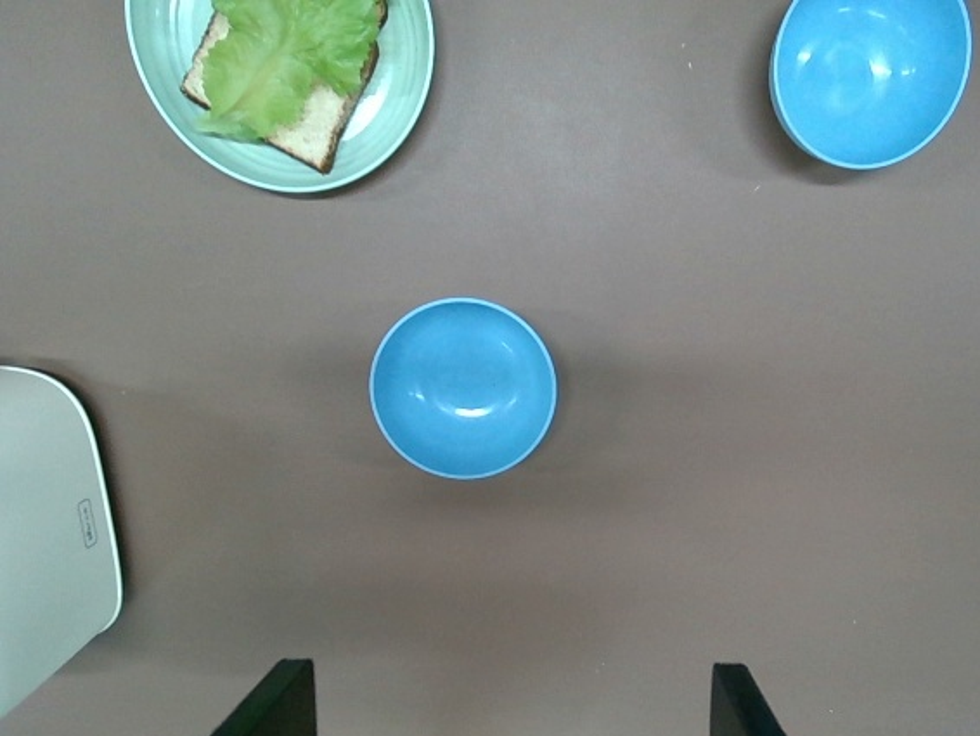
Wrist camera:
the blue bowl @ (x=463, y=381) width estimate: 0.136 m
